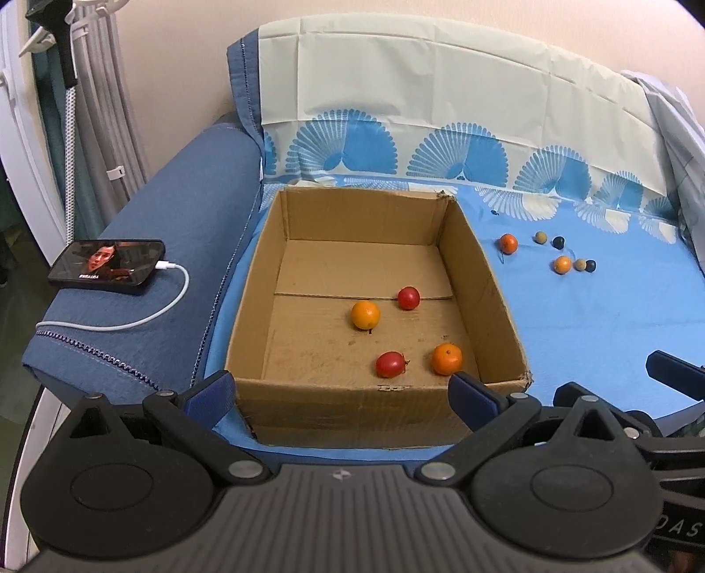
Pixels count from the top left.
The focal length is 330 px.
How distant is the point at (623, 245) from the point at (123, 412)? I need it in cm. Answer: approx 98.3 cm
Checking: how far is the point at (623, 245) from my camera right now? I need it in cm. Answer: Around 62.1 cm.
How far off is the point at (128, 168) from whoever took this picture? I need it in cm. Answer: 80.2 cm or so.
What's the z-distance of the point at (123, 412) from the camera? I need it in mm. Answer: About 79 mm.
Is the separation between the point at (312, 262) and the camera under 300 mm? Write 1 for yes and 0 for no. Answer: 0
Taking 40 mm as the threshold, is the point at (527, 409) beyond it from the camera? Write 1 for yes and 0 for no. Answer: 1
